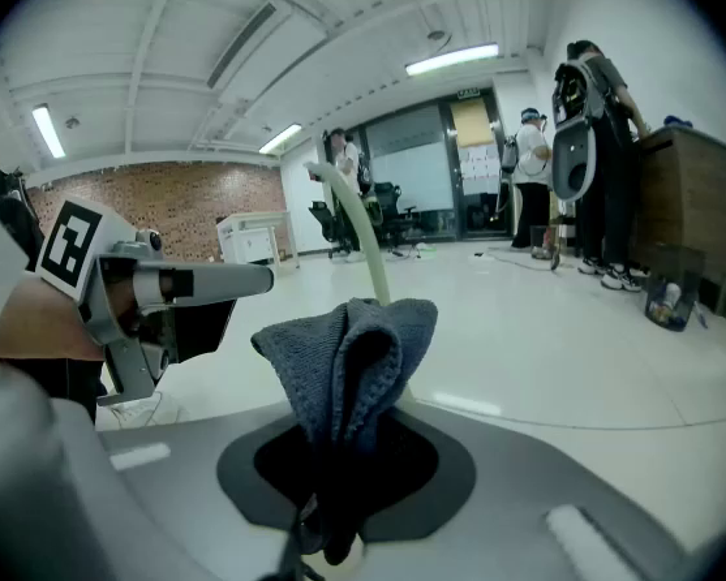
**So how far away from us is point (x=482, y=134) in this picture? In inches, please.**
Around 94.3 inches

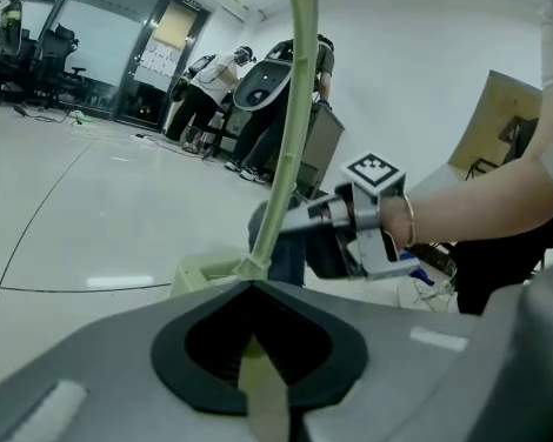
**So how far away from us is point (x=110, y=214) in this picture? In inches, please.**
Around 10.0 inches

